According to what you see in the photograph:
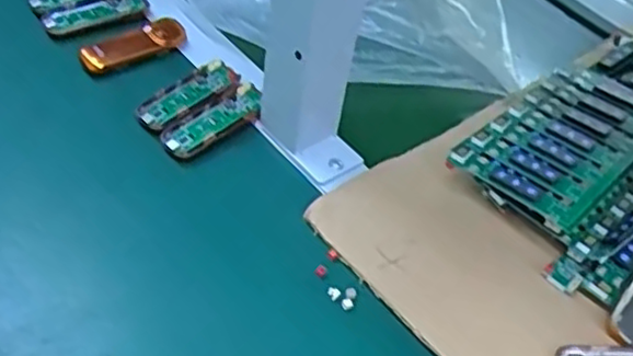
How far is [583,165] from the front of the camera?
484 millimetres

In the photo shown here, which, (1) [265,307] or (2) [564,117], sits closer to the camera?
(1) [265,307]

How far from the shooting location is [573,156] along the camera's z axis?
48.9 cm

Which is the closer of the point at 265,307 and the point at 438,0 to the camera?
the point at 265,307

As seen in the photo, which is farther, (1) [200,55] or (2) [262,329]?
(1) [200,55]

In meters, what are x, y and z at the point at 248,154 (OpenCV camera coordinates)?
(-0.047, -0.016, 0.496)

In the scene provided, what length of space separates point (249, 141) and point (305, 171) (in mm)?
45

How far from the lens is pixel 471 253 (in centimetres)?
45.9

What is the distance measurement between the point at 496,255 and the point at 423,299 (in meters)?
0.059

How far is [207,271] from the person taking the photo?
43.5 cm

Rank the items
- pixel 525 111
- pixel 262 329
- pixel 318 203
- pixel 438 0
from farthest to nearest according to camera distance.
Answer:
pixel 438 0, pixel 525 111, pixel 318 203, pixel 262 329

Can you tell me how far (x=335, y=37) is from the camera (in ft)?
1.469

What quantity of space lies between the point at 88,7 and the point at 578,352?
0.429 m

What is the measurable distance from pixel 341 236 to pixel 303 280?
0.135 ft

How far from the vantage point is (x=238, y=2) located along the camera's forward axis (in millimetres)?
554

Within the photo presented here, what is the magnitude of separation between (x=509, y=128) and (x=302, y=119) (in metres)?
0.140

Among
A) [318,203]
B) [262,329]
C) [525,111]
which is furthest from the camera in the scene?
[525,111]

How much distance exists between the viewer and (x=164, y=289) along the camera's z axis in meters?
0.416

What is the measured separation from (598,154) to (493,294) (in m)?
0.127

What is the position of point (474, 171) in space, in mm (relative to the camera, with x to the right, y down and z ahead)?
(100, -4, 472)

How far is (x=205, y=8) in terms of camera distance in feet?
1.795

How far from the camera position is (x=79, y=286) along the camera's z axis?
1.351ft

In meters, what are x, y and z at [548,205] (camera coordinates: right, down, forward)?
(0.141, 0.017, 0.456)
